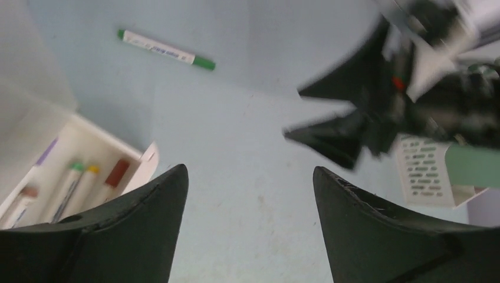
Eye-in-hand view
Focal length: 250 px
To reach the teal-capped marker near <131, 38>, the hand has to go left.
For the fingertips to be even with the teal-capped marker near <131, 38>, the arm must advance 0.211 meters.
